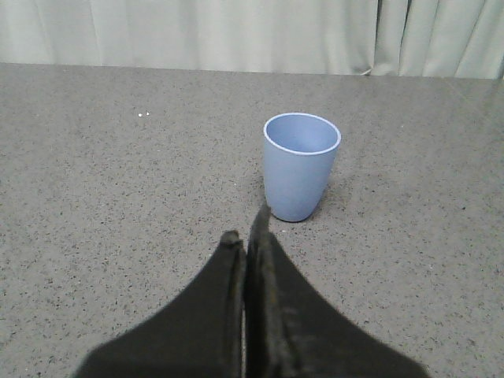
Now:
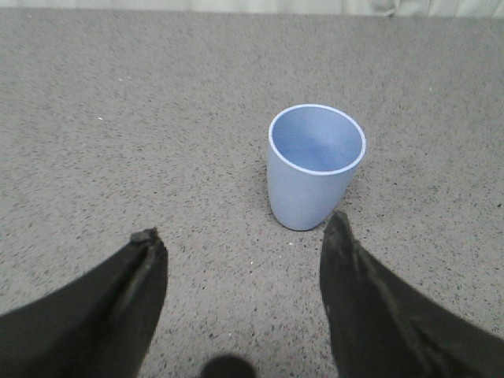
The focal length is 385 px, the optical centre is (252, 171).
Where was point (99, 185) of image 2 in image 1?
[121, 187]
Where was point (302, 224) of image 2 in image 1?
[293, 213]
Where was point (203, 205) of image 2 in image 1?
[209, 202]
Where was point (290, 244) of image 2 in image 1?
[283, 231]
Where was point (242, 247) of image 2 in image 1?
[242, 233]
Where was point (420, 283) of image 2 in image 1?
[396, 262]
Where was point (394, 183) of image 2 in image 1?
[372, 191]
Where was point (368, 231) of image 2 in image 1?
[350, 223]
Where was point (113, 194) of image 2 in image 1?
[132, 194]
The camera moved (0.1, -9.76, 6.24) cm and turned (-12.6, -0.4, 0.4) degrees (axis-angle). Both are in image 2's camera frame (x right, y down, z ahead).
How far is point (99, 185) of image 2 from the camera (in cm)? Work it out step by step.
Same point in image 1: (121, 187)
Lens distortion: small
Without the rotation = (121, 187) rotated by (12.6, 0.4, -0.4) degrees = (122, 103)
Disparity in y = 103 - 185 = -82 px
Pixels from centre = 103 - 171 = -68 px
Depth = (focal length · move down - pixels from centre · move ahead) / disparity = (385 · (-9.76) - (-68) · 6.24) / (-82) = (-3757.6 - (-424.32)) / (-82) = -3333.28 / (-82) = 40.6 cm
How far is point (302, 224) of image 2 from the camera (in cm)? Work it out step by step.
Same point in image 1: (293, 213)
Lens distortion: small
Without the rotation = (293, 213) rotated by (12.6, 0.4, -0.4) degrees = (296, 128)
Disparity in y = 128 - 224 = -96 px
Pixels from centre = 128 - 171 = -43 px
Depth = (focal length · move down - pixels from centre · move ahead) / disparity = (385 · (-9.76) - (-43) · 6.24) / (-96) = (-3757.6 - (-268.32)) / (-96) = -3489.28 / (-96) = 36.3 cm
